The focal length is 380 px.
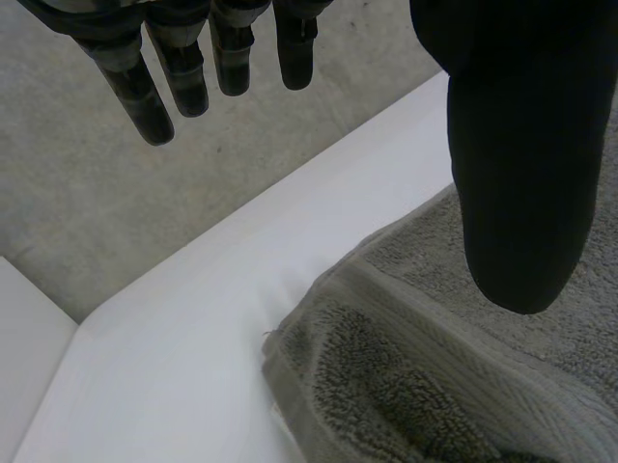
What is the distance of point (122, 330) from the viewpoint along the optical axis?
1.595 ft

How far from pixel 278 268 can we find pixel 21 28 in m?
0.482

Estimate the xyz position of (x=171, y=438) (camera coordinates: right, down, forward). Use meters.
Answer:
(-0.097, 0.142, 0.262)

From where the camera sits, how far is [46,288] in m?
0.598

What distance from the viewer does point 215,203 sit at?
0.647 m

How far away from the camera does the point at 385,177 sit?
0.431m

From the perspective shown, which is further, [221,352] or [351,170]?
[351,170]

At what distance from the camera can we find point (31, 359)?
47.1 centimetres

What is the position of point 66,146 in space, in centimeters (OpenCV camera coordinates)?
(-36.0, -13.1, 55.5)

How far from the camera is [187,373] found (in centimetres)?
31.8

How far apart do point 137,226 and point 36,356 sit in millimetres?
229

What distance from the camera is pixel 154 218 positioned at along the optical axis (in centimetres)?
62.3

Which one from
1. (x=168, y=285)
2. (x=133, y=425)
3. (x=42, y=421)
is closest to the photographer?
(x=133, y=425)

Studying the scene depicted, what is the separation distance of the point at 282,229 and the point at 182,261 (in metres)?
0.199

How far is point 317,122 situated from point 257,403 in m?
0.523

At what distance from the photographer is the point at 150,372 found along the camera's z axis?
0.357 m

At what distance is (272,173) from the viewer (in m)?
0.664

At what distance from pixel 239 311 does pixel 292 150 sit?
1.238ft

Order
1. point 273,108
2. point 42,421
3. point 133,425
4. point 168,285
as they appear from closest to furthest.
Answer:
point 133,425 < point 42,421 < point 168,285 < point 273,108

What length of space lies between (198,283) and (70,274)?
278mm

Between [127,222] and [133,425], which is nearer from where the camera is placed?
[133,425]

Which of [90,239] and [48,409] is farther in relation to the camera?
[90,239]

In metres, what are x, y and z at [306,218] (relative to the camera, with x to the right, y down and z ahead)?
(-0.004, -0.020, 0.456)
